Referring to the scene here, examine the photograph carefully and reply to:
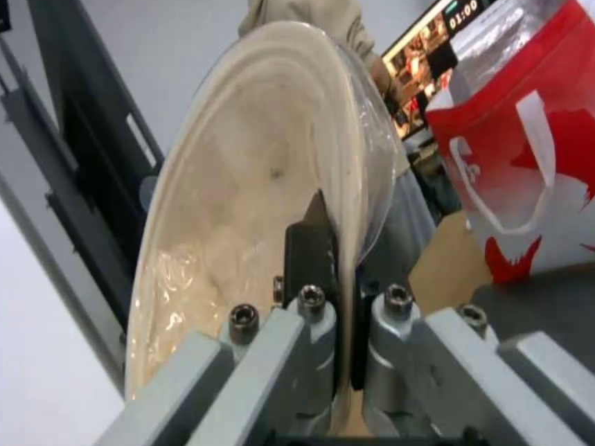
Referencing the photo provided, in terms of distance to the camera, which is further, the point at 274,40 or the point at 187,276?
the point at 187,276

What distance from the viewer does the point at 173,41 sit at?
3.005 m

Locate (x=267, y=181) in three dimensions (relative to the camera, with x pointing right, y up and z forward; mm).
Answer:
(-16, 17, 184)

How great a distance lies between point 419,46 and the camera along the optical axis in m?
1.704

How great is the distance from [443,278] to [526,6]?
45.5 centimetres

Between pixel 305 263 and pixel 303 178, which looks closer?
pixel 305 263

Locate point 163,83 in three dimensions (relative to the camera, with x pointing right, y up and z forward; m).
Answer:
(-1.174, 0.917, 2.932)

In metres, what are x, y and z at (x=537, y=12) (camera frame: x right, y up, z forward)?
(0.462, 0.305, 0.635)

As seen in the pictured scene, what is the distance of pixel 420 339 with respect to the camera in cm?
8.7

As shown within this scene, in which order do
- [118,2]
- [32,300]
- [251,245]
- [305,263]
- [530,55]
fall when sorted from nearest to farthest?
[305,263] < [251,245] < [530,55] < [32,300] < [118,2]

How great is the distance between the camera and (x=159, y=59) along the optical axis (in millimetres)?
2943

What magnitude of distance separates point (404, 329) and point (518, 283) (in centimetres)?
64.3

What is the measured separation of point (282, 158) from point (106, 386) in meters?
0.546

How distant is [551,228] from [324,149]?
1.649 feet

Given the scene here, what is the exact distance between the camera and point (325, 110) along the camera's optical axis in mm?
138

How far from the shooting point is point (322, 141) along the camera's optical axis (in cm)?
14.3

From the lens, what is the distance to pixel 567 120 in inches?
16.33

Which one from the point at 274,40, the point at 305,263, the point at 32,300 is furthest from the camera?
the point at 32,300

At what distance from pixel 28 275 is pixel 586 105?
0.810 m

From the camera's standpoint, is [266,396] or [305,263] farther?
[305,263]

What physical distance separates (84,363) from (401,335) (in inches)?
24.11

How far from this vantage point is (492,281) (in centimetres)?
66.4

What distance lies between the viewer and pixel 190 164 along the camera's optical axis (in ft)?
0.636
